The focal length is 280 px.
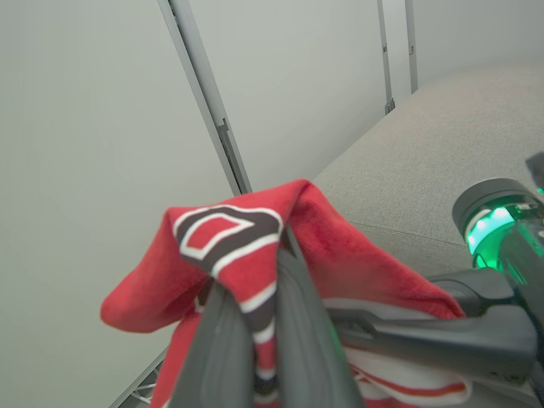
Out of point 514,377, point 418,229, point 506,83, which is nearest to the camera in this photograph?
point 514,377

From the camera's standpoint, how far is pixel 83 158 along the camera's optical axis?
0.507 meters

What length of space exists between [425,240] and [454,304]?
0.335 m

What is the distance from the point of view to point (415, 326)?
91 mm

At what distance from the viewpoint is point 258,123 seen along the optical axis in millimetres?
827

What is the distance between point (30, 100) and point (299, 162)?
75.9cm

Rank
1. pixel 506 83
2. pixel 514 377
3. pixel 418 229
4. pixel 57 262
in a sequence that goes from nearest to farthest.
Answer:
pixel 514 377
pixel 418 229
pixel 57 262
pixel 506 83

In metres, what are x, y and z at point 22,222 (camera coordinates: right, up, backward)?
(-0.419, -0.031, -0.453)

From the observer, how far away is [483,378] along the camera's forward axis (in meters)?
0.084

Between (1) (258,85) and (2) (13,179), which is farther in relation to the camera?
(1) (258,85)

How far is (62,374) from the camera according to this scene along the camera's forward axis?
0.524 meters

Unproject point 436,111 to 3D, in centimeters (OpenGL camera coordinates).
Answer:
(42.1, 23.7, -69.0)

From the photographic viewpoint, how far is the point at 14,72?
41.5 cm

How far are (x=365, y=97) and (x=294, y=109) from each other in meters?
0.548

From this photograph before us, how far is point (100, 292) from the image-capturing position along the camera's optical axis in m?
0.559

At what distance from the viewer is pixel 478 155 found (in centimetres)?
47.0

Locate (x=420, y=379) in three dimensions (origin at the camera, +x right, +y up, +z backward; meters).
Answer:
(0.052, -0.061, -0.096)

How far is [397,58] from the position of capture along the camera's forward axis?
4.384 feet

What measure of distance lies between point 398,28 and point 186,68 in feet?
3.661

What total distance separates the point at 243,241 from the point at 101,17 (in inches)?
24.84

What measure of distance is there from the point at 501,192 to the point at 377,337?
0.357ft

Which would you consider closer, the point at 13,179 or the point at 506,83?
the point at 13,179

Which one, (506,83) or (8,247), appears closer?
(8,247)
